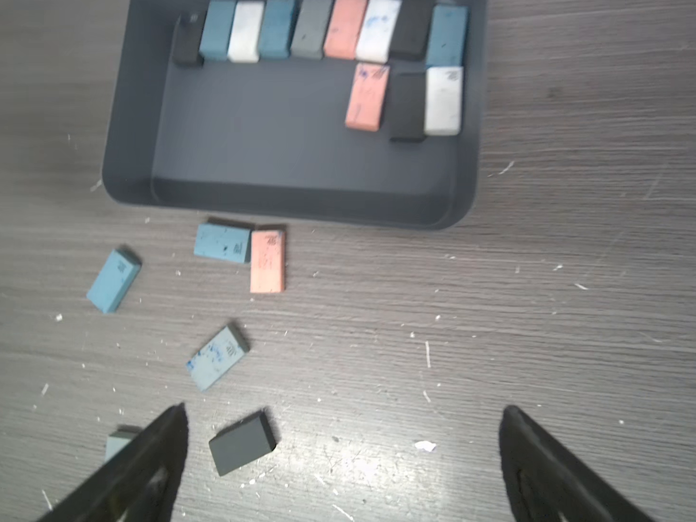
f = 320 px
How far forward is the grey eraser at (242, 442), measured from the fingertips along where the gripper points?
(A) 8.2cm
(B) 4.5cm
A
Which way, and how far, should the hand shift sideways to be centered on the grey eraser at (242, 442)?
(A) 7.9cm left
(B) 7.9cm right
A
